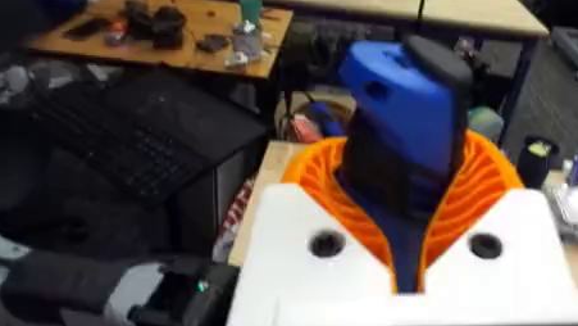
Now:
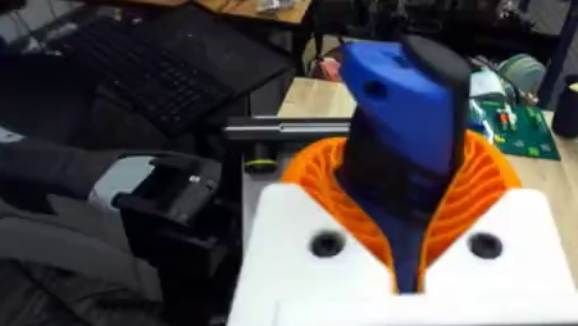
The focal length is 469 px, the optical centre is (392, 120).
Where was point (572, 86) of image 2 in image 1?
[530, 148]
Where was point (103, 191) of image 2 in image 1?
[117, 304]
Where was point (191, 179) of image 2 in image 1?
[200, 285]
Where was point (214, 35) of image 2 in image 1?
[187, 99]
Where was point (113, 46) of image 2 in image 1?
[84, 115]
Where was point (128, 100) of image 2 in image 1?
[104, 173]
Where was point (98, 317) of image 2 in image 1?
out of view
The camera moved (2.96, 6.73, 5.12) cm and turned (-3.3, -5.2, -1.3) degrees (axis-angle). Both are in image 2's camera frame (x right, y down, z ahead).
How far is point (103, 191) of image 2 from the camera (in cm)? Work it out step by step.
Same point in image 1: (117, 304)
Lens distortion: small
With the camera's turn undone = (117, 304) rotated by (3.3, 5.2, 1.3) degrees = (173, 260)
Disparity in x = 173 - 103 = 70 px
Pixels from centre = 173 - 392 = -219 px
Depth = (focal length · move right - pixels from centre · move ahead) / disparity = (469 · 2.96 - (-219) · 5.12) / 70 = (1388.24 - (-1121.28)) / 70 = 2509.52 / 70 = 35.9 cm
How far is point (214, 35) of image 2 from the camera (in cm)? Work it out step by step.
Same point in image 1: (187, 99)
Lens distortion: small
With the camera's turn undone = (187, 99) rotated by (3.3, 5.2, 1.3) degrees = (236, 69)
Disparity in y = 69 - 35 = 34 px
Pixels from centre = 69 - 120 = -51 px
Depth = (focal length · move down - pixels from centre · move ahead) / disparity = (469 · 6.73 - (-51) · 5.12) / 34 = (3156.37 - (-261.12)) / 34 = 3417.49 / 34 = 100.5 cm
